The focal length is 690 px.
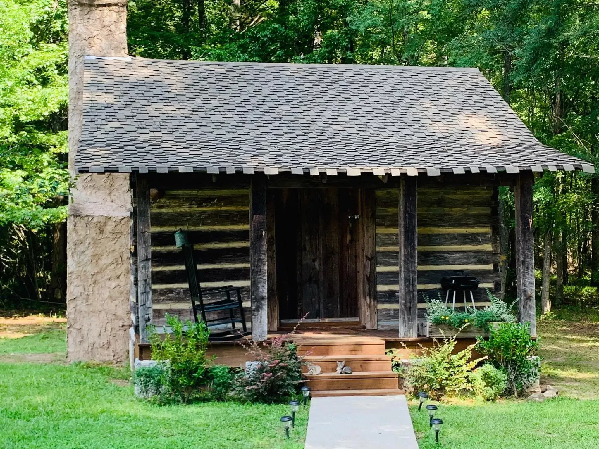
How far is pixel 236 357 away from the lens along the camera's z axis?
31.7 feet

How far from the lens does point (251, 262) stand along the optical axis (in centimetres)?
948

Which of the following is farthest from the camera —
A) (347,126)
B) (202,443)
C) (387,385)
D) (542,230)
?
(542,230)

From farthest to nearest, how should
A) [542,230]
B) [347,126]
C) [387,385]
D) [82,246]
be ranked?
[542,230]
[82,246]
[347,126]
[387,385]

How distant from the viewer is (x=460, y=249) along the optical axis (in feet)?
37.7

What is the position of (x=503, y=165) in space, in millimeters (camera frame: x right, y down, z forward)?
(2833, -827, 9617)

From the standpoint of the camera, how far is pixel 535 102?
21.4 m

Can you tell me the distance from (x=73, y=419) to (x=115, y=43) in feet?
26.9

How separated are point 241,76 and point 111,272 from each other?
4493 millimetres

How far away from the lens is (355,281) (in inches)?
463

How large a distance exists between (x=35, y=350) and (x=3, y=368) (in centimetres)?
259

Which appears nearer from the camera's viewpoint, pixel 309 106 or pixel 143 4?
pixel 309 106

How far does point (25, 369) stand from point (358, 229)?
6101 mm

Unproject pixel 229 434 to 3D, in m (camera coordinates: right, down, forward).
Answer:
(-0.76, 2.26, 7.45)

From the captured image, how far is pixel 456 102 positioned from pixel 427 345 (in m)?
4.61

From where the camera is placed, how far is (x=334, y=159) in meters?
9.66

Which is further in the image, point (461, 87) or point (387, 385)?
point (461, 87)

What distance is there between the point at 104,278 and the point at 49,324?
6.30 meters

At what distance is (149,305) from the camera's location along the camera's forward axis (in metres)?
9.69

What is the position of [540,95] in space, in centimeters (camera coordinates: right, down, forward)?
(743, -397, 2130)

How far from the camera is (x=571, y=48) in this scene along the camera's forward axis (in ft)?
52.2

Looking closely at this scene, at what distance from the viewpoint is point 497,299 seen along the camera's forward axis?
33.2ft

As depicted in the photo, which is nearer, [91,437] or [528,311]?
[91,437]
